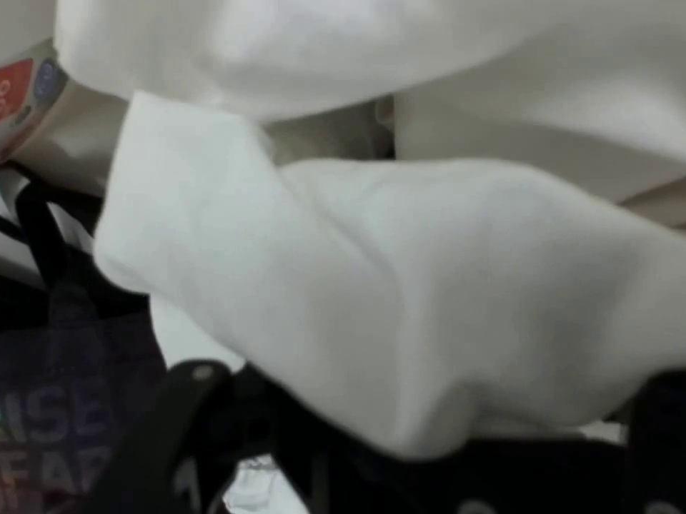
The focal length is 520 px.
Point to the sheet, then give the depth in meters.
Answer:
[381, 286], 0.109 meters

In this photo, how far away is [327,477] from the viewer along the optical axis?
0.288ft

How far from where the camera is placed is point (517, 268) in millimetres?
106

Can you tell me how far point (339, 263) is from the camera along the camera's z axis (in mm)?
111

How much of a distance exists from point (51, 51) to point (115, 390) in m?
0.173

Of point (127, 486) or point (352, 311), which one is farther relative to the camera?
point (352, 311)

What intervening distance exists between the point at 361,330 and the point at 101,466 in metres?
0.052

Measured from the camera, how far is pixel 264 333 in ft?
0.372

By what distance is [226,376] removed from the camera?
0.111 m

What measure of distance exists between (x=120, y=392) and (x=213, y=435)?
20.3cm

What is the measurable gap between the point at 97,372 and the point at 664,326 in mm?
270

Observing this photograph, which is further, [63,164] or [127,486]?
[63,164]

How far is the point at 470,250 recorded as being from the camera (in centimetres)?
10.7

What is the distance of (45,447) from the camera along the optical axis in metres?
0.279

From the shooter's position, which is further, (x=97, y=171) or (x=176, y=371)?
(x=97, y=171)

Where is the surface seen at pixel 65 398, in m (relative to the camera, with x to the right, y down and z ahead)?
(-0.147, 0.075, 0.277)

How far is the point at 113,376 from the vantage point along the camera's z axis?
286 millimetres

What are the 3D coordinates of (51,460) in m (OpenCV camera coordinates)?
(-0.158, 0.110, 0.283)
